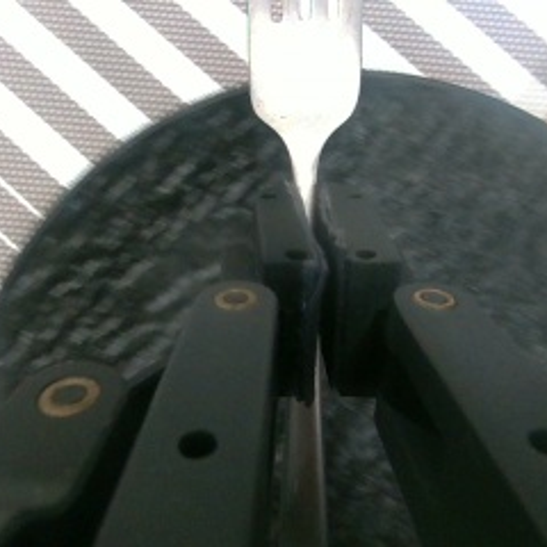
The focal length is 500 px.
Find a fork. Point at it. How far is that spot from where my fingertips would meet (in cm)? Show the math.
Where the fingertips would meet: pixel (295, 252), depth ≈ 10.8 cm
Fork: pixel (304, 46), depth ≈ 11.5 cm
Forward = object depth - fingertip depth = 11.5 - 10.8 = 0.7 cm
Right of the fingertips ≈ 0.2 cm
Down from the fingertips ≈ -4.8 cm
Distance = √(forward² + right² + down²) = √(0.7² + 0.2² + (-4.8)²) = 4.9 cm
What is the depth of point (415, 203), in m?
0.138
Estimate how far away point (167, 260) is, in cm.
13.9
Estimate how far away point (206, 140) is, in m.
0.134
